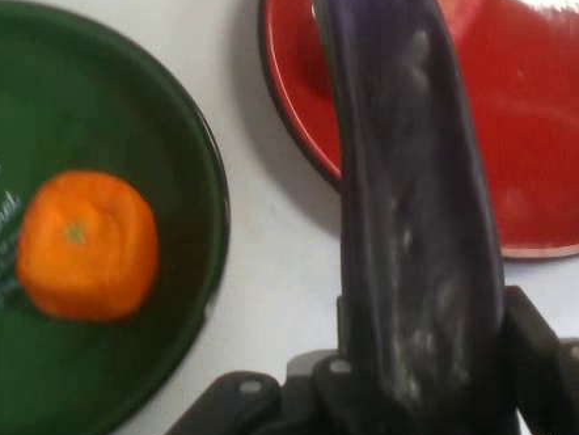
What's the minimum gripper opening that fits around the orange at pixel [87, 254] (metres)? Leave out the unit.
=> 0.058
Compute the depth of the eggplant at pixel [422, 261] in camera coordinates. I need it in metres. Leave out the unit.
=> 0.165
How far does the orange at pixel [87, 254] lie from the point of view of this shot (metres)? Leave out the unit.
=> 0.325
